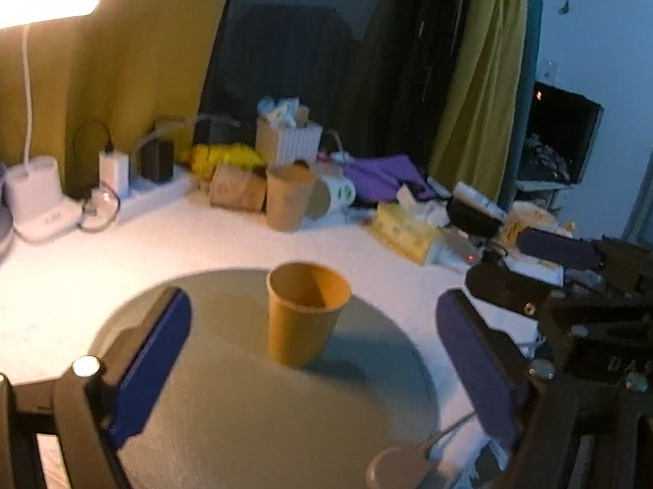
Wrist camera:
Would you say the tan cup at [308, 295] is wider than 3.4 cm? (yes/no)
yes
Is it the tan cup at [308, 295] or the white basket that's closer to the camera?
tan cup
